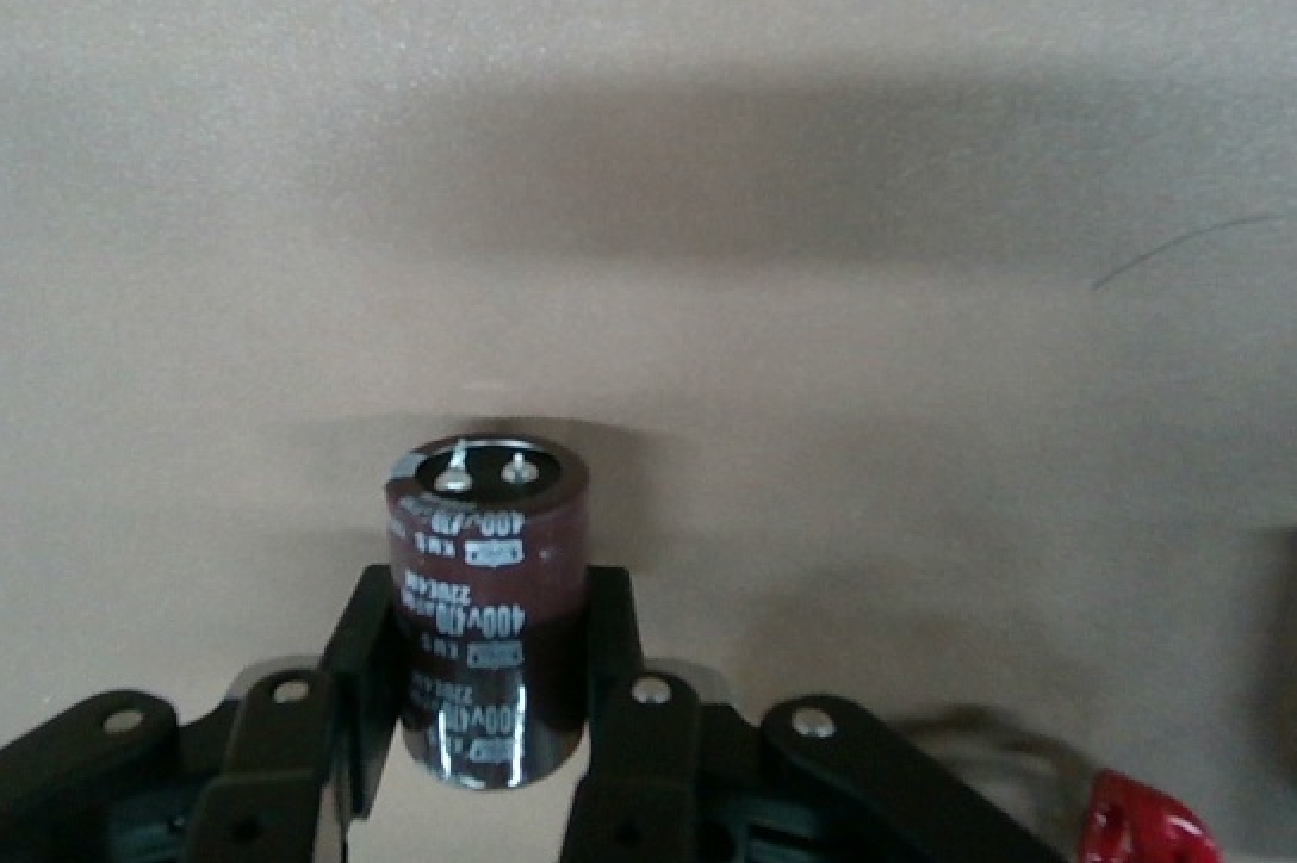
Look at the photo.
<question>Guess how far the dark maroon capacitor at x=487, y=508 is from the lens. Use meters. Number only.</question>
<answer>0.126</answer>
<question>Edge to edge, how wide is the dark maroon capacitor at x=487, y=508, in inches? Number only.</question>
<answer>1.0</answer>
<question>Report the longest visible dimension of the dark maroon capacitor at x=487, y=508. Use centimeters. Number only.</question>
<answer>5.1</answer>
